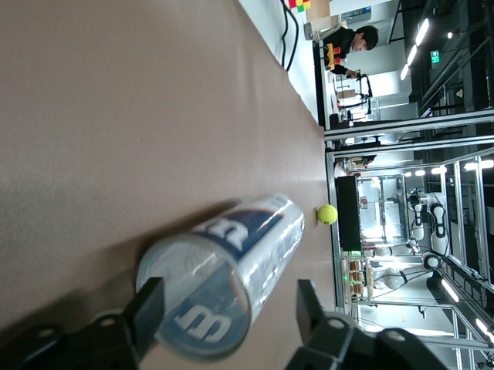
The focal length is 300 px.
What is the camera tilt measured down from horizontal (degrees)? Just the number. 20
